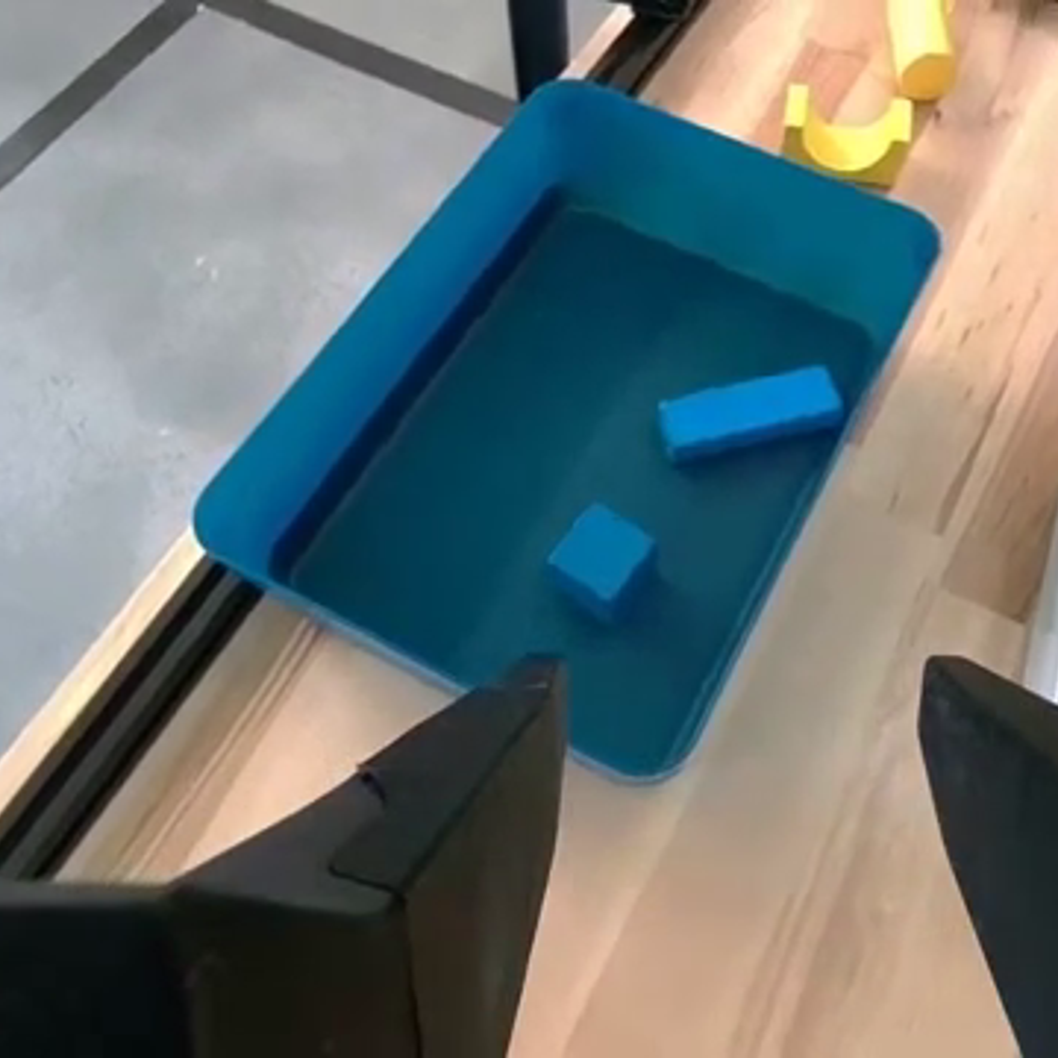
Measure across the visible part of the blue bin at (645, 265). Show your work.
True span ≈ 24.9 cm
Opposite edges: (423, 668), (694, 126)
Span in the image = √((694 - 423)² + (668 - 126)²) = 606 px
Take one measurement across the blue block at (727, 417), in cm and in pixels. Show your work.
True span ≈ 7.6 cm
Opposite edges: (661, 433), (836, 393)
Span in the image = √((836 - 661)² + (433 - 393)²) = 180 px
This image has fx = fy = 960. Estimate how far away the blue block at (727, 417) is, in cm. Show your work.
Depth = focal length × true span / span in the image = 960 × 7.6 / 180 = 40.5 cm
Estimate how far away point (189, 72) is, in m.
1.66
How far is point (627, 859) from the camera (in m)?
0.34
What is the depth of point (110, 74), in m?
1.65
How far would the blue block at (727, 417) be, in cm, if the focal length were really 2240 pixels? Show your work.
Depth = focal length × true span / span in the image = 2240 × 7.6 / 180 = 94.6 cm
